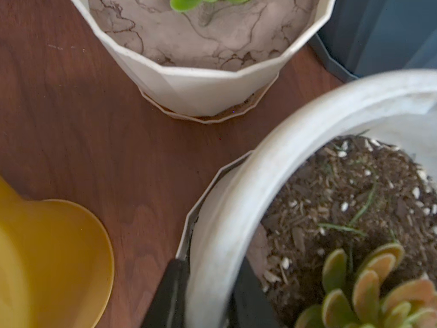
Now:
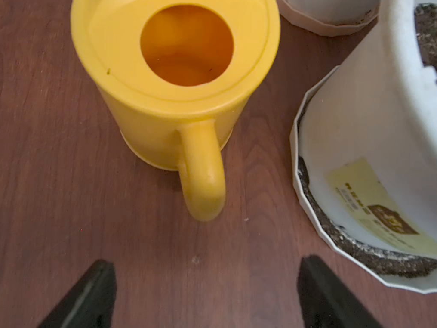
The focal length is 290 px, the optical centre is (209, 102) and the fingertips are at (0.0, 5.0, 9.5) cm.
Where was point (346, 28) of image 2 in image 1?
[234, 114]
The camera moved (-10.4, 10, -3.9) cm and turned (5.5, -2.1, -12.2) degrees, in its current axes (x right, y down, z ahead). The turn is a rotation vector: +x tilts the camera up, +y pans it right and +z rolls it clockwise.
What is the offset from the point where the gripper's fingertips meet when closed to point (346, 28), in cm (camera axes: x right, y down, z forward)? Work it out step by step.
In image 1: (234, 114)
Lens distortion: small
Corrected for the turn = (234, 114) rotated by (-5.5, 2.1, 12.2) degrees = (239, 148)
Shift in y = 148 - 28 = 120 px
Pixels from centre = 148 - 102 = 46 px
Depth = (focal length × move down - pixels from centre × move ahead) / shift = (290 × 10 - 46 × (-3.9)) / 120 = (2900 - (-179.4)) / 120 = 3079.4 / 120 = 25.7 cm
Right of the camera ≈ 12.2 cm
Down from the camera ≈ -6.2 cm
Offset = (right, down, depth) - fingertips = (12.2, -6.2, 25.7) - (0.0, 5.0, 9.5) = (12.2, -11.2, 16.2) cm
Would the fingertips close on that exact spot? no
